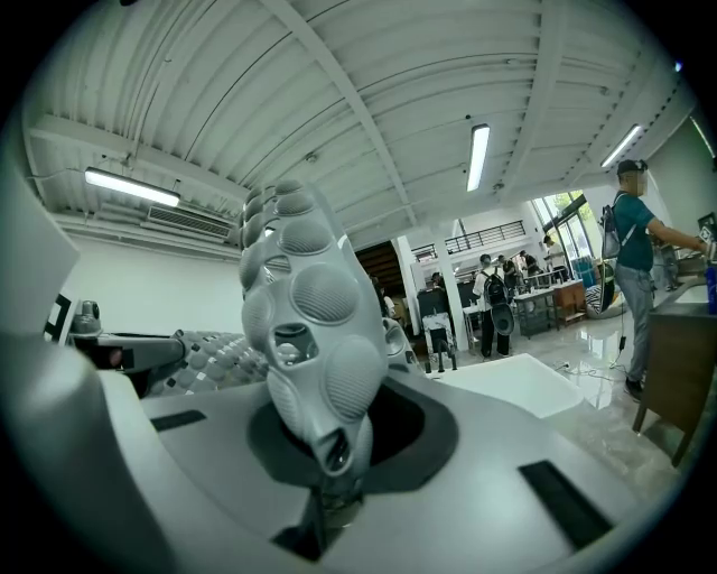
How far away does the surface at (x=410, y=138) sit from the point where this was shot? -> The camera is 1.49 meters from the surface at (x=410, y=138).
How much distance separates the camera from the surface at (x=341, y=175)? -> Around 1.94 meters.
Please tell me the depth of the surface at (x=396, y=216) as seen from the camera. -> The camera is 3.25 meters from the surface at (x=396, y=216).
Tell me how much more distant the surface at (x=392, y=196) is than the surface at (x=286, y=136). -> Roughly 1.33 meters.
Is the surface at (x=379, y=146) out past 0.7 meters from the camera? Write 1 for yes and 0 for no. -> 1
